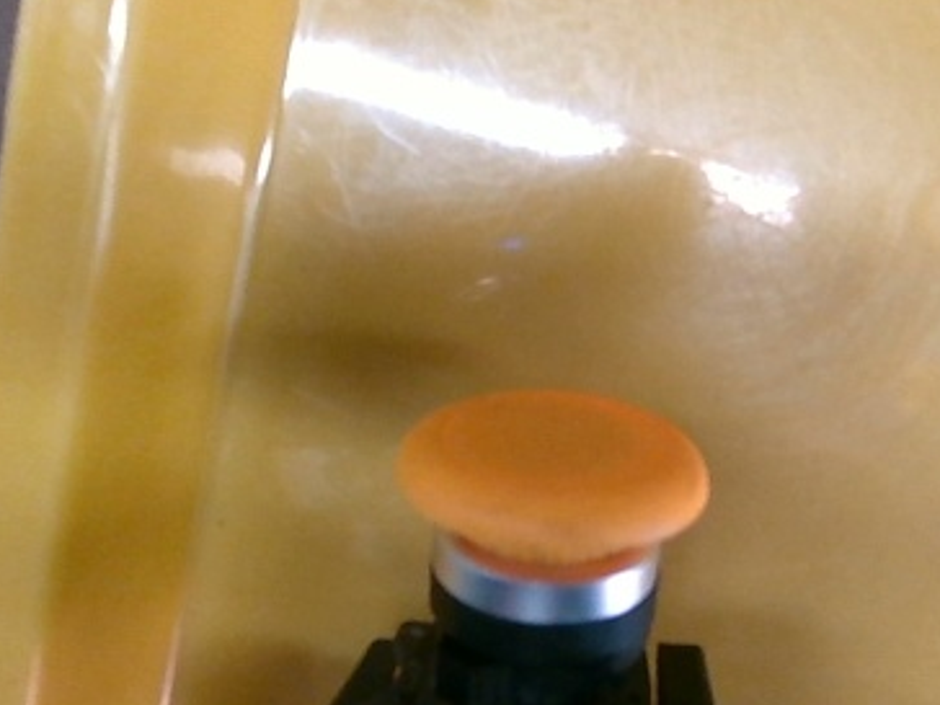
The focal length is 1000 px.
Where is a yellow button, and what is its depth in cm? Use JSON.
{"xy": [551, 479], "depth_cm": 12.3}
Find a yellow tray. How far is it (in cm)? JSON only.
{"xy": [912, 104], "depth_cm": 15.6}
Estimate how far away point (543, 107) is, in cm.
15.2
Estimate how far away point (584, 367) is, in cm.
15.8
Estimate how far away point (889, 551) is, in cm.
16.6
